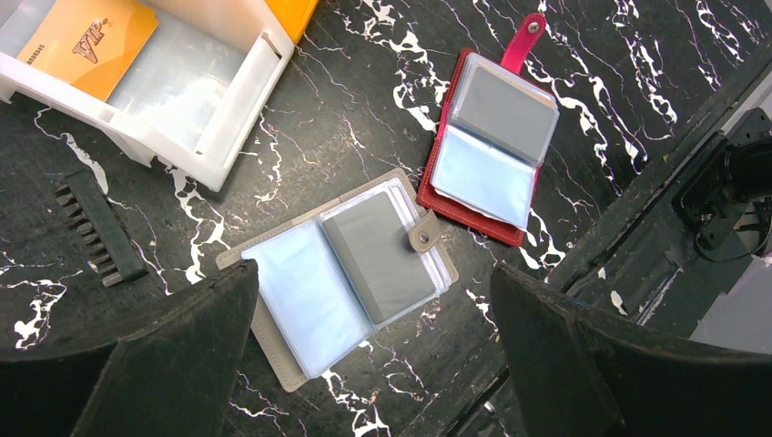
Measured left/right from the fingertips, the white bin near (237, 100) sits 0.089 meters to the left.
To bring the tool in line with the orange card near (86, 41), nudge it left.
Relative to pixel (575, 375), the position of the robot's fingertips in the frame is higher.
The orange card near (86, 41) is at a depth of 0.262 meters.
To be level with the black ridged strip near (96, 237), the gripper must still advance 0.072 meters.
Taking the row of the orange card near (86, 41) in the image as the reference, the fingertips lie below it.
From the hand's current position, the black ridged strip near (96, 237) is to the left.
